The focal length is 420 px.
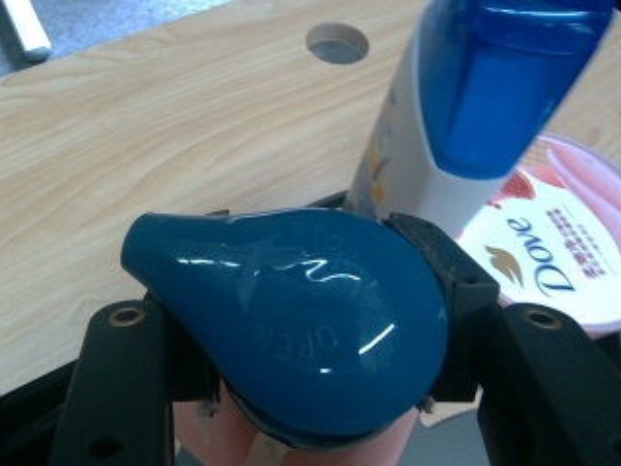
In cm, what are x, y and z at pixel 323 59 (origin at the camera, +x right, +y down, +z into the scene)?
(0.9, -13.4, 32.6)

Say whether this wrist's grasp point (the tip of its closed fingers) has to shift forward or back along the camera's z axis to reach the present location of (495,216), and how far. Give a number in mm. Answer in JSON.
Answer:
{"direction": "forward", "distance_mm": 67}

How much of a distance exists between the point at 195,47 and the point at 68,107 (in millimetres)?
103

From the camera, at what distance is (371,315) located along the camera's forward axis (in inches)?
2.82

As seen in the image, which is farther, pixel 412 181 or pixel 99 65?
pixel 99 65

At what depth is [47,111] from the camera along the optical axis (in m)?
0.26

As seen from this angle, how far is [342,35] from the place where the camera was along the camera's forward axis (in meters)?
0.34

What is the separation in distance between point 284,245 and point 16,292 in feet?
0.66

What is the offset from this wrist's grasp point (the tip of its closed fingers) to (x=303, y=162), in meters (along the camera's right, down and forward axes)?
(-0.004, -0.053, 0.159)

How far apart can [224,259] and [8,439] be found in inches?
1.70

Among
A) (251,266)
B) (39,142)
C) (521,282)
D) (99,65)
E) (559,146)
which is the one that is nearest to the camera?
(251,266)

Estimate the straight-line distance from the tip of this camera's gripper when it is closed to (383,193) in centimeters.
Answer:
4.1

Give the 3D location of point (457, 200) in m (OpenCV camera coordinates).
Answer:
(0.039, -0.009, 0.118)

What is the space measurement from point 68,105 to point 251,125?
0.12 metres

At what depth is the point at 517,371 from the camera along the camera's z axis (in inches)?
2.67

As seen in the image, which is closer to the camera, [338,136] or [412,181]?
[412,181]

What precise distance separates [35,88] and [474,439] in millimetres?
338

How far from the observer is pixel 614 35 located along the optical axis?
377 millimetres

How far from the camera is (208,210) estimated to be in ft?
0.81

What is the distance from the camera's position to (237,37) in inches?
12.66

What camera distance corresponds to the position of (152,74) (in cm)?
29.2

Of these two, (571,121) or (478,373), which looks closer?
(478,373)

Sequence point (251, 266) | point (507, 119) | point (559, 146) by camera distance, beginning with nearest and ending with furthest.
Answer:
point (251, 266), point (507, 119), point (559, 146)

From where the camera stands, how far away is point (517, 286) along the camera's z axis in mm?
168

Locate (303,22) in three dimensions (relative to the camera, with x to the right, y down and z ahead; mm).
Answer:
(-6, -170, 340)

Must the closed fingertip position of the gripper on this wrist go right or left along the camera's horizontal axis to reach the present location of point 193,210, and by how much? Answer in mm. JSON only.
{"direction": "left", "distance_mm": 68}
